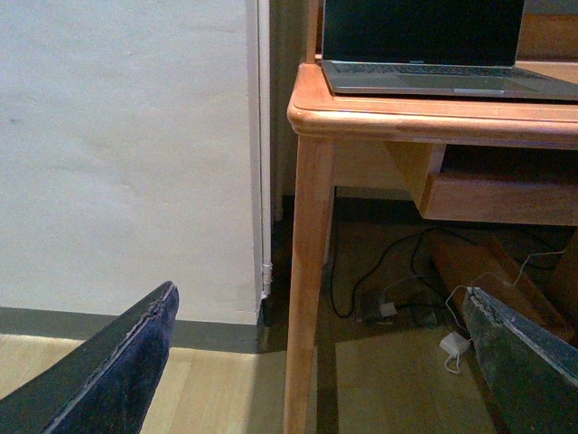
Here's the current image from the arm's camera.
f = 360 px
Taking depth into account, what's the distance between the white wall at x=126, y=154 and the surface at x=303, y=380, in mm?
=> Just about 530mm.
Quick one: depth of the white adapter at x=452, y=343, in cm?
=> The depth is 99.8cm.
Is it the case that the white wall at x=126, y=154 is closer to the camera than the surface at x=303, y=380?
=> nope
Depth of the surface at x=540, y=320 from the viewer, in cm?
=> Its depth is about 97.2cm.
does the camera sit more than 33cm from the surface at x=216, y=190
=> yep
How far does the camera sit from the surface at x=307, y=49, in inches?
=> Looks like 23.3in.
